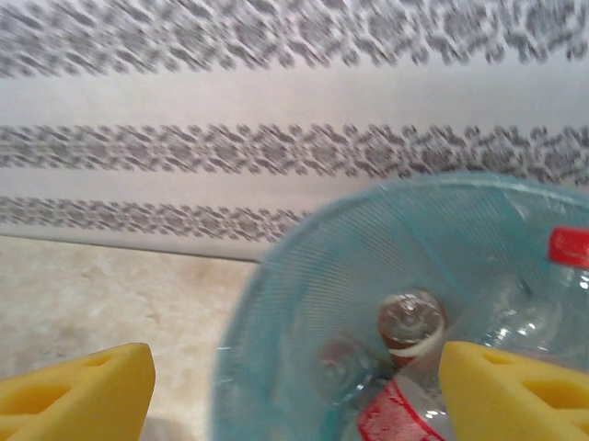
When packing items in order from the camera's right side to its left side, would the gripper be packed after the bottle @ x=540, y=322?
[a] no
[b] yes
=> b
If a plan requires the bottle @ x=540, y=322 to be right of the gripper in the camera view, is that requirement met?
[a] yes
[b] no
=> a
